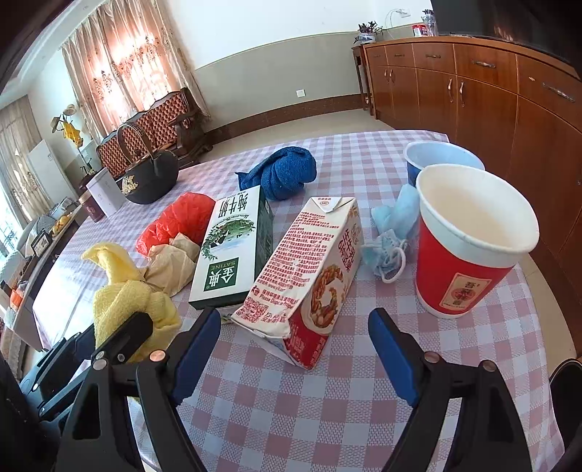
Prompt: Estimate how far from the lens pixel (304, 95) is. Roughly is fine.
Response: 2.0 m

Prompt: Work out whether pixel (326, 168) or pixel (183, 82) is the more distant one.
Response: pixel (183, 82)

Prompt: is the camera less than 1 m away from pixel (247, 70)
Response: no

